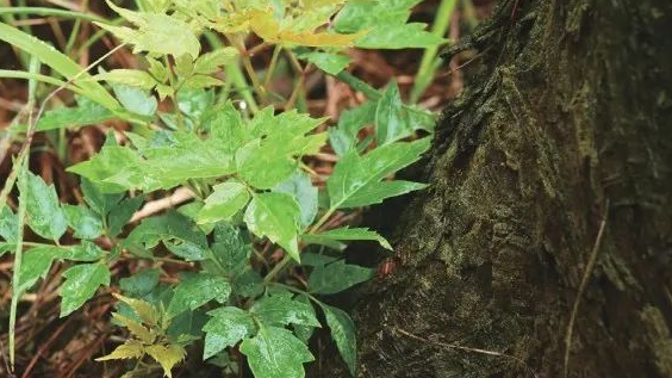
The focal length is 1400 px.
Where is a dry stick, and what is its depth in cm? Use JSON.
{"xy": [577, 313], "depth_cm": 48.9}
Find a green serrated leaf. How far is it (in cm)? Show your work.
Pixel: (384, 18)
Edge pixels: (346, 5), (443, 39)
Size in pixels = sqrt((443 - 346)^2 + (39 - 5)^2) = 103 px
Physical size: about 4.2 cm
Depth = focal length * physical size / size in pixels = 1400 * 4.2 / 103 = 57.1 cm
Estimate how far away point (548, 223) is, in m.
0.494
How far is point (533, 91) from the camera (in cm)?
49.8
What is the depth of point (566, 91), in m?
0.478
